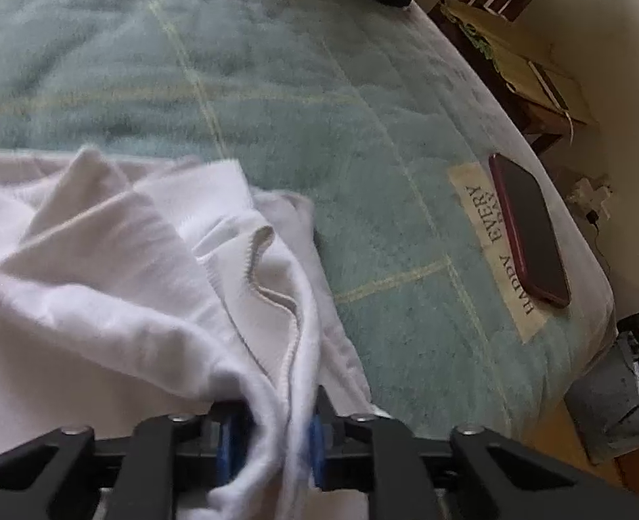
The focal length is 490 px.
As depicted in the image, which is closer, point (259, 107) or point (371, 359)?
point (371, 359)

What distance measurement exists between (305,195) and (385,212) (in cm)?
6.6

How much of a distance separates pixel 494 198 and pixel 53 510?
0.444 meters

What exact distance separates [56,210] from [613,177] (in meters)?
1.516

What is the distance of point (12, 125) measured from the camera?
0.693 ft

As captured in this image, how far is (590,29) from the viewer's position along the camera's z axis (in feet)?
3.911

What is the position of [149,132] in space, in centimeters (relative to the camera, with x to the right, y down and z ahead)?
(-9.4, -7.2, 25.6)

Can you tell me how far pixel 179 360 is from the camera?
0.382ft

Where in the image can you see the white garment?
(69, 284)

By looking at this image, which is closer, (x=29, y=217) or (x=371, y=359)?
(x=29, y=217)

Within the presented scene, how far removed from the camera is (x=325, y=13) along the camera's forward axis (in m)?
0.449

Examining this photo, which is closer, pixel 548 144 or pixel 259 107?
pixel 259 107

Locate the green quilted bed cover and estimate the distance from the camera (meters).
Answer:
(115, 54), 0.272 meters

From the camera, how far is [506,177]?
470 mm

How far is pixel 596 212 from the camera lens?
1.331m

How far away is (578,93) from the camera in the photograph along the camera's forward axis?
1256mm

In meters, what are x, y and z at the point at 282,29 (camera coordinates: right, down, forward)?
(-0.028, -0.198, 0.389)

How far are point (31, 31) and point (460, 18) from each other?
39.57 inches

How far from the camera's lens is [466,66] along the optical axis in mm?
611
